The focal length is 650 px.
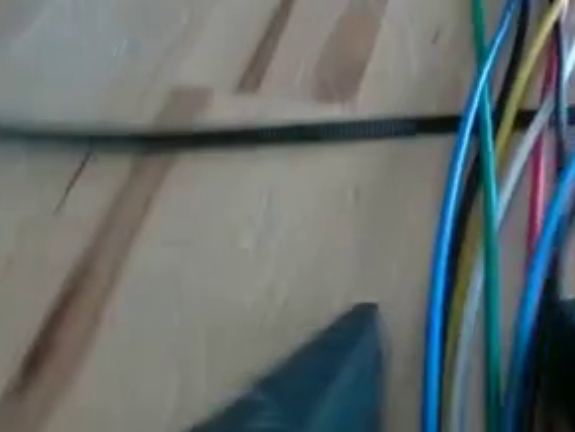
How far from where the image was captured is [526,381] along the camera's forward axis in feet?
0.321

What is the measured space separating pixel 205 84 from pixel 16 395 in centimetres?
7.1

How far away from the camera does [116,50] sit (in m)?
0.157

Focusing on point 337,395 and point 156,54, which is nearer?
point 337,395

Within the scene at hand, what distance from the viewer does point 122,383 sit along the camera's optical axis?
11.2 cm

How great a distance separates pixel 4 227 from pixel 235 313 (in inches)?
1.98

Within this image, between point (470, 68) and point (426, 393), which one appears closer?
point (426, 393)

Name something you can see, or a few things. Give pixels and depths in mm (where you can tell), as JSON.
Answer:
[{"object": "thin black ziptie", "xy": [277, 130], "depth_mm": 136}, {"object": "cables", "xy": [492, 233]}]

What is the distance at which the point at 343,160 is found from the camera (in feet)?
0.422

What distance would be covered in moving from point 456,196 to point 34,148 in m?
0.087

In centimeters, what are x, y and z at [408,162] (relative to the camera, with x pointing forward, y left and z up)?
(12.5, -2.4, 1.1)

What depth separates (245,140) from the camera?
0.136 metres

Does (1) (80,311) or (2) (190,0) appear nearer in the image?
(1) (80,311)

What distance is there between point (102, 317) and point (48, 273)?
0.59 inches

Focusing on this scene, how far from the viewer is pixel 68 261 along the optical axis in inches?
5.02

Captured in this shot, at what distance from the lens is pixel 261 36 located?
0.499 ft

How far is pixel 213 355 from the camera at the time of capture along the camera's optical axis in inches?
4.40

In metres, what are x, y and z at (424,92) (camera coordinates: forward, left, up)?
(0.134, -0.029, 0.026)
